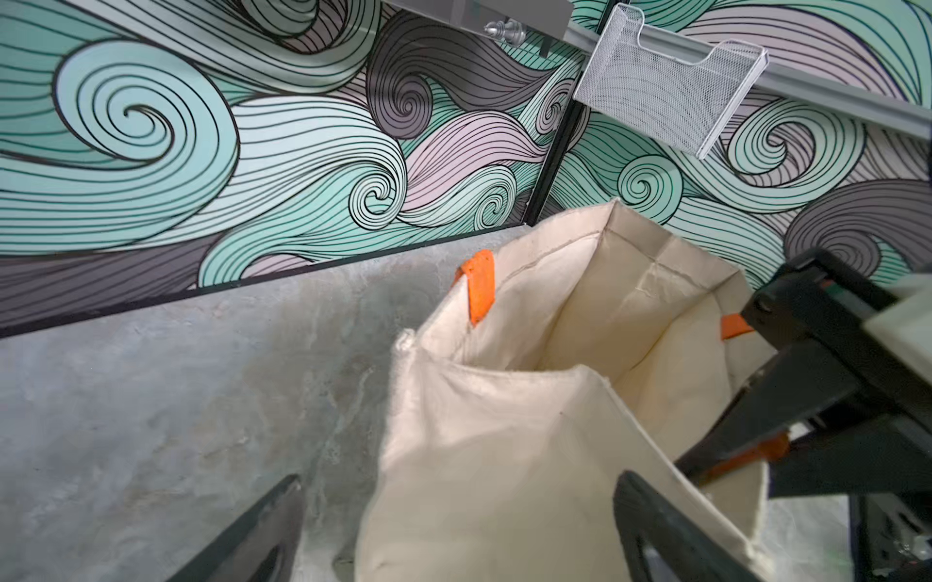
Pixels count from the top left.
How much should the hand move in the plane perpendicular to the gripper's axis to point right at the orange tag at 477,267, in mm? Roughly is fine.
10 millimetres to the right and 13 millimetres up
How far is the orange tag at 477,267 from where the picture was taken?
(A) 195 millimetres
(B) 116 millimetres
A
Left or right of the claw is the bag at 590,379?
(A) right
(B) left
A
